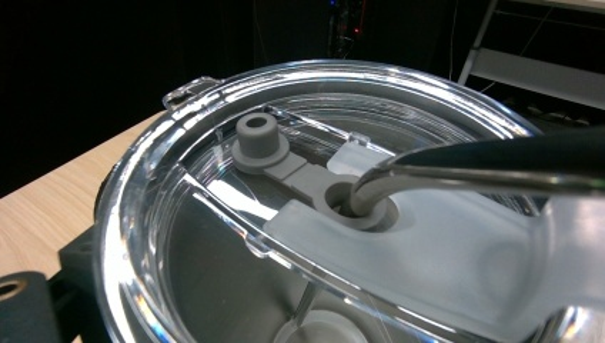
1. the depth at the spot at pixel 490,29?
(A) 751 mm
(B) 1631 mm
(B)
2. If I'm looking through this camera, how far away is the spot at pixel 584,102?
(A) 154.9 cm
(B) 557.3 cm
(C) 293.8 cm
(A)
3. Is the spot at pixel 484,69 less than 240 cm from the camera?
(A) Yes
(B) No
(A)
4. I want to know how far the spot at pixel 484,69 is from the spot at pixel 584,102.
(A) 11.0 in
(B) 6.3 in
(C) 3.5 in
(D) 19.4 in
(D)
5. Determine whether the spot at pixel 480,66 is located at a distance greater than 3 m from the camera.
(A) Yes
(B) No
(B)
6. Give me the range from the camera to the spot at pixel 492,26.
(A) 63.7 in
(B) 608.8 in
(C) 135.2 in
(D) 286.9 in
(A)
